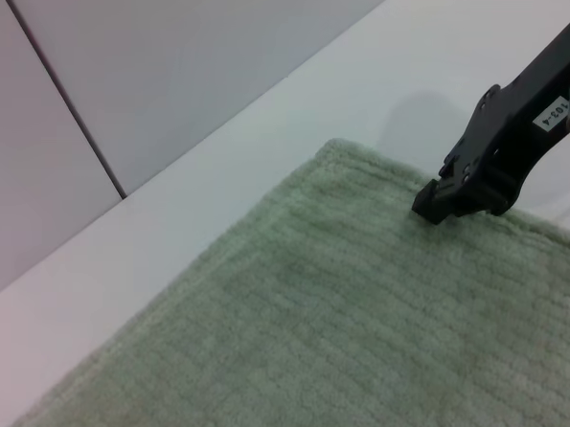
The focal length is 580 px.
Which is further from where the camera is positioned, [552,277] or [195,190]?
[195,190]

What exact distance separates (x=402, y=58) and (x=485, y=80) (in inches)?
2.92

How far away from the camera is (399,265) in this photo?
351mm

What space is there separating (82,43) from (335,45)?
0.239 meters

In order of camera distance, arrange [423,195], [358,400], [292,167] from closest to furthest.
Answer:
[358,400] < [423,195] < [292,167]

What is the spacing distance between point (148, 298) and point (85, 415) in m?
0.082

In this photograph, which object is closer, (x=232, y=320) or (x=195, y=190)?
(x=232, y=320)

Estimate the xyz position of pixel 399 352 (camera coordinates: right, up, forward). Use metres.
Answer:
(0.062, -0.075, 0.314)

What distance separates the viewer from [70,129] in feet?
1.292

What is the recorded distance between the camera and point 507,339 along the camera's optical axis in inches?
12.17

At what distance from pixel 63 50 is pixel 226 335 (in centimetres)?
20.3

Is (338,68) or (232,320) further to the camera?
(338,68)

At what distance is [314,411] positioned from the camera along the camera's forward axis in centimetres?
30.0

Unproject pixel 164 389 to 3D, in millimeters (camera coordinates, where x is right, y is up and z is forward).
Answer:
(-66, -97, 322)

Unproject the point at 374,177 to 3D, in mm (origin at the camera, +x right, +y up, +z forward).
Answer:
(61, 25, 401)

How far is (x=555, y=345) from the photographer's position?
11.90 inches

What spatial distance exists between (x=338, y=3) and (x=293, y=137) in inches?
5.82

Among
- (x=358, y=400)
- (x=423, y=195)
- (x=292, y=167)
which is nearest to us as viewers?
(x=358, y=400)

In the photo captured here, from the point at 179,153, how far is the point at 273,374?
8.54 inches

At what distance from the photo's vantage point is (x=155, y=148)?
0.448m

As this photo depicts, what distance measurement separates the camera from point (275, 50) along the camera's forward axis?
0.491 metres

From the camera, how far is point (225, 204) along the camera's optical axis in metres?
0.421

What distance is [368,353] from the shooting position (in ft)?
1.037
